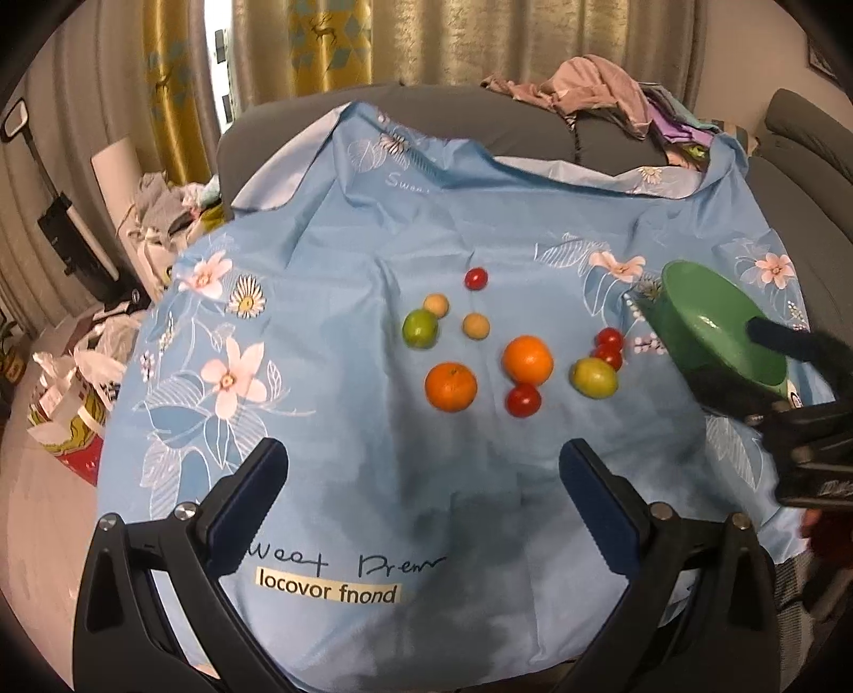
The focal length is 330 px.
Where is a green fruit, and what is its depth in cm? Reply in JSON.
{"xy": [421, 323], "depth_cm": 29.7}
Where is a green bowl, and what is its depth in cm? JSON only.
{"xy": [700, 316], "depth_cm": 33.3}
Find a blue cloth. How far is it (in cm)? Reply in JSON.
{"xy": [448, 521], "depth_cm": 17.9}
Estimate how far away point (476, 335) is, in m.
0.315
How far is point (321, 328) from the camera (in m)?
0.323
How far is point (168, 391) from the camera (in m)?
0.260
